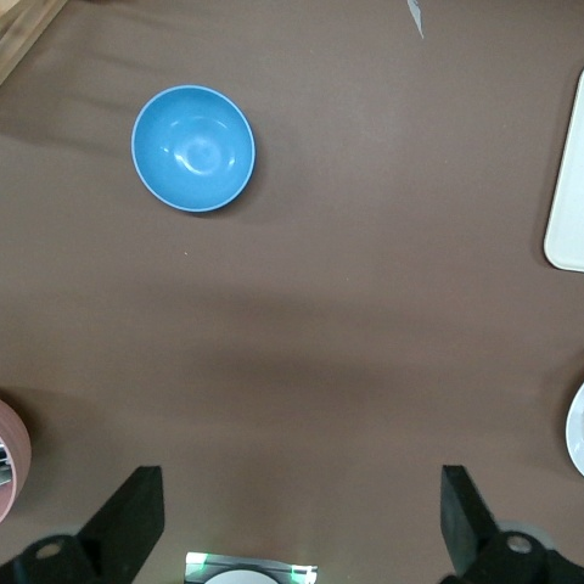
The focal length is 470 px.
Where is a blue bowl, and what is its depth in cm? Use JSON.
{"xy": [192, 139], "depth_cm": 54.8}
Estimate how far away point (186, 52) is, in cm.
54.3
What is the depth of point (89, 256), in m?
0.587
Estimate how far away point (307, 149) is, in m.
0.574
